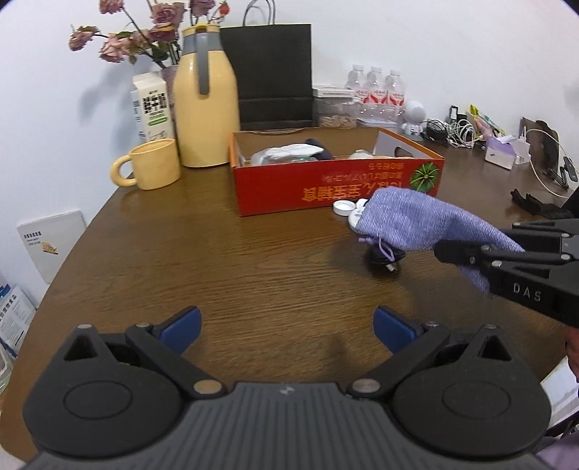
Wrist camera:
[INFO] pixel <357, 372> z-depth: 0.175 m
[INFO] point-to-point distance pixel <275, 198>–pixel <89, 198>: 0.795 m
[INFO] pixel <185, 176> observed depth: 0.501 m
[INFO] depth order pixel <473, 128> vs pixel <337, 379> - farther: pixel <473, 128>
